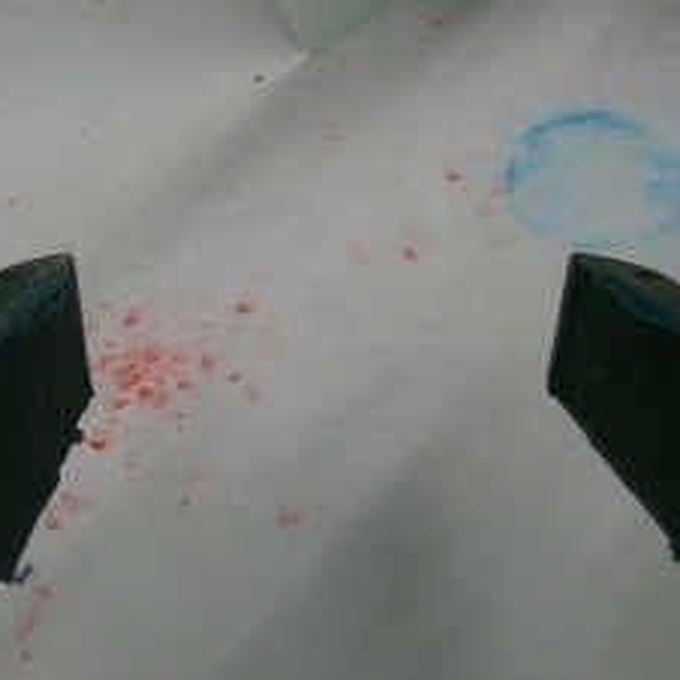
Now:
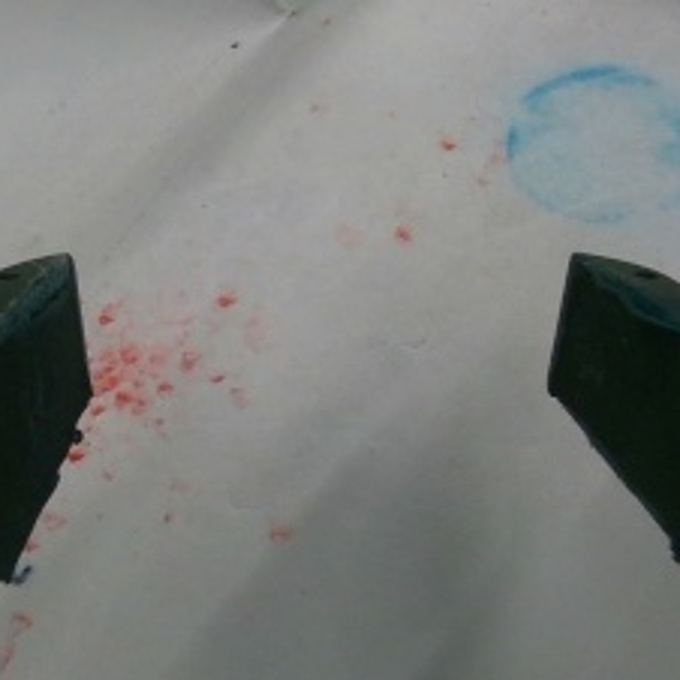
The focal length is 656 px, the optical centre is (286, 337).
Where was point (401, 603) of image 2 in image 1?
[400, 584]
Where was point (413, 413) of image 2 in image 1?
[415, 414]
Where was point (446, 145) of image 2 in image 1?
[452, 176]
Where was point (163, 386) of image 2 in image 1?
[184, 383]
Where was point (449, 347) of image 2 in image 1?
[450, 356]
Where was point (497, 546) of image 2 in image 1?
[490, 534]
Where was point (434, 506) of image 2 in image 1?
[433, 498]
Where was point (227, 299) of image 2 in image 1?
[246, 306]
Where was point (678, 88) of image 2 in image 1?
[663, 134]
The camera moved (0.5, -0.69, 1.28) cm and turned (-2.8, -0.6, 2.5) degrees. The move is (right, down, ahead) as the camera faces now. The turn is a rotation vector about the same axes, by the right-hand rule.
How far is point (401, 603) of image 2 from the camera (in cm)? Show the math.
In image 1: (400, 584)
Lens distortion: small
With the camera's turn undone = (400, 584) rotated by (2.8, 0.6, -2.5) degrees = (415, 543)
Parallax in y = 543 - 603 = -60 px
Pixels from centre = 543 - 337 = 206 px
Depth = (focal length * move down - pixels from centre * move ahead) / parallax = (656 * (-0.69) - 206 * 1.28) / (-60) = (-452.64 - 263.68) / (-60) = -716.32 / (-60) = 11.9 cm
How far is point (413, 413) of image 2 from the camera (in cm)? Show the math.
In image 1: (415, 414)
Lens distortion: small
With the camera's turn undone = (415, 414) rotated by (2.8, 0.6, -2.5) degrees = (424, 376)
Parallax in y = 376 - 413 = -37 px
Pixels from centre = 376 - 337 = 39 px
Depth = (focal length * move down - pixels from centre * move ahead) / parallax = (656 * (-0.69) - 39 * 1.28) / (-37) = (-452.64 - 49.92) / (-37) = -502.56 / (-37) = 13.6 cm
